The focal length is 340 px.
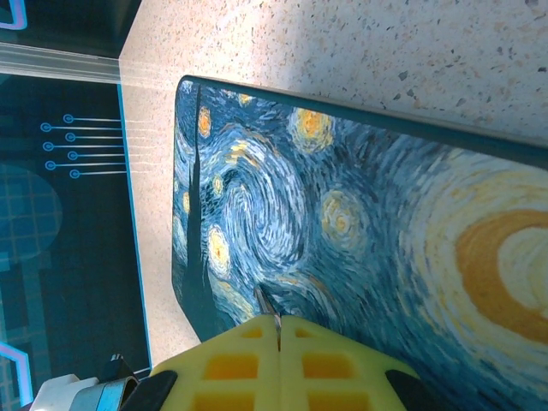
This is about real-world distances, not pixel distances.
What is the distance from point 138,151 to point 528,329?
602 mm

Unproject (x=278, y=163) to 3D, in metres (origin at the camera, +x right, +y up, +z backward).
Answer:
(0.001, 0.014, -0.102)

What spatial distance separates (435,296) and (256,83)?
0.706 feet

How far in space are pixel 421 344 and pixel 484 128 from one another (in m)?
0.090

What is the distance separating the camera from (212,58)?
30.0 cm

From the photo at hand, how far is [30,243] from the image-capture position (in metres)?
0.620

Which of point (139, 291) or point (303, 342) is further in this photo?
point (139, 291)

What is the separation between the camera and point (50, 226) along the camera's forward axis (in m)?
0.637

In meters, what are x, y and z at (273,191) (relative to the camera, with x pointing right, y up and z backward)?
(-0.001, 0.006, -0.105)

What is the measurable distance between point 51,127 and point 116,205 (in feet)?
0.625

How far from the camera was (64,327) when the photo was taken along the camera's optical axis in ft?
2.114

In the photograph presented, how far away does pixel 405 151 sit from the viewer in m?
0.065

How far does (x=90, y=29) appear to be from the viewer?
57.2 centimetres

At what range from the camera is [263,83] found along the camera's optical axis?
0.237m

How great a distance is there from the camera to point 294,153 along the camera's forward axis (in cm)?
9.5

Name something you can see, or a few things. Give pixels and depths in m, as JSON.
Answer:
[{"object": "key", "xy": [265, 304], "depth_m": 0.112}]

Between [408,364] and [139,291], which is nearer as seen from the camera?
[408,364]

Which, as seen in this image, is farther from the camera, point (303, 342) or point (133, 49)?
point (133, 49)
